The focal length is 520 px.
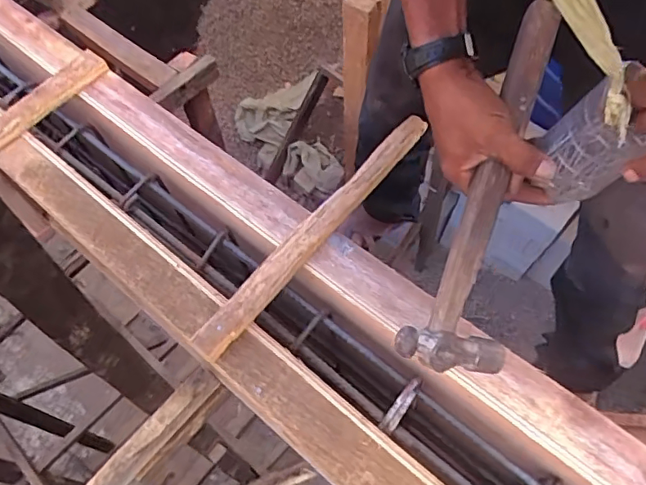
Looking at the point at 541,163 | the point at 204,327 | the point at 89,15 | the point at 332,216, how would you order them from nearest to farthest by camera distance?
1. the point at 541,163
2. the point at 204,327
3. the point at 332,216
4. the point at 89,15

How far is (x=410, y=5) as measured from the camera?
0.43 meters

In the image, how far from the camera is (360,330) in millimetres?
682

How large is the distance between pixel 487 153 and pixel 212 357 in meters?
0.38

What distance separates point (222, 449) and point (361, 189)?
3.009ft

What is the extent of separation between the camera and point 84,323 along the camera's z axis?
607mm

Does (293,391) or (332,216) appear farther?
(332,216)

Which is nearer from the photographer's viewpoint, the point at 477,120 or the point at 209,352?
the point at 477,120

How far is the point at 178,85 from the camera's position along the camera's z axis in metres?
1.34

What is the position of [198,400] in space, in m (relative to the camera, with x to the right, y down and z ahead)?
(-0.226, 0.285, 0.942)

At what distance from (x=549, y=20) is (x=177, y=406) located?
2.659 ft

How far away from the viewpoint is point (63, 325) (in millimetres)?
578

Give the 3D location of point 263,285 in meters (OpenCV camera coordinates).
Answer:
(-0.072, 0.053, 0.632)

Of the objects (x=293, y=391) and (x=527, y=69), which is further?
(x=293, y=391)

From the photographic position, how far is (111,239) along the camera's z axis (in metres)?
0.69

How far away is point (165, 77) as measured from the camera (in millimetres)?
1453

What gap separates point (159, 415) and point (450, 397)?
525 millimetres

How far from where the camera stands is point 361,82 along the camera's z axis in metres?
0.83

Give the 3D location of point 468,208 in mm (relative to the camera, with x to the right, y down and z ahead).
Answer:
(124, -29, 451)

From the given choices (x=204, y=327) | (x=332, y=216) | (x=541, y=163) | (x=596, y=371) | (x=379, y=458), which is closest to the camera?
(x=541, y=163)

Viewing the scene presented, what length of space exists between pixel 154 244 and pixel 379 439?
1.219 feet

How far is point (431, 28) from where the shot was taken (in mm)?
428

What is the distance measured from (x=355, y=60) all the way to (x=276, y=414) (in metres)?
0.53
